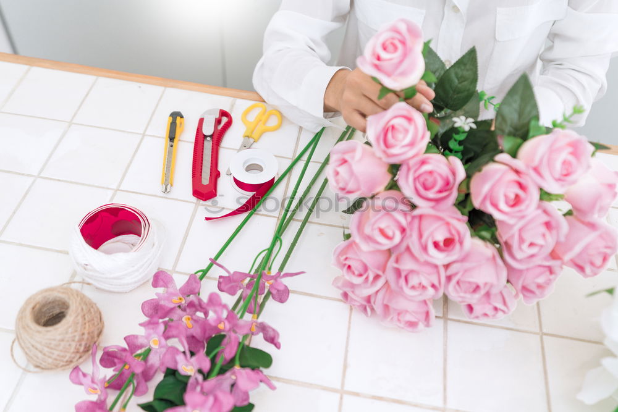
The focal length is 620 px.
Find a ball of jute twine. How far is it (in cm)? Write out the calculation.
Position in the image: (57, 328)
Edges: (14, 361), (91, 301)
Span in the image = √((91 - 14)² + (361 - 301)²) = 98 px
Physical span ≈ 9.6 cm
Depth = focal length · physical span / span in the image = 620 · 9.6 / 98 = 60.7 cm
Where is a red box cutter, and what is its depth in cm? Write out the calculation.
Position in the image: (208, 152)
Edges: (201, 199), (215, 109)
Span in the image = √((215 - 201)² + (199 - 109)²) = 91 px
Physical span ≈ 11.8 cm
Depth = focal length · physical span / span in the image = 620 · 11.8 / 91 = 80.4 cm
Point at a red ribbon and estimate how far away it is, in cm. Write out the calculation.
Position in the image: (251, 200)
Edges: (207, 220), (274, 177)
Span in the image = √((274 - 207)² + (220 - 177)²) = 80 px
Physical span ≈ 9.8 cm
Depth = focal length · physical span / span in the image = 620 · 9.8 / 80 = 76.0 cm
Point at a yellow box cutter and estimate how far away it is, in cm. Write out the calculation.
Position in the image: (171, 149)
Edges: (164, 193), (177, 112)
Span in the image = √((177 - 164)² + (193 - 112)²) = 82 px
Physical span ≈ 10.6 cm
Depth = focal length · physical span / span in the image = 620 · 10.6 / 82 = 80.1 cm
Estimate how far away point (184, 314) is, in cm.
62.4
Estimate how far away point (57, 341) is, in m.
0.601
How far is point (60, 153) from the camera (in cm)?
80.5
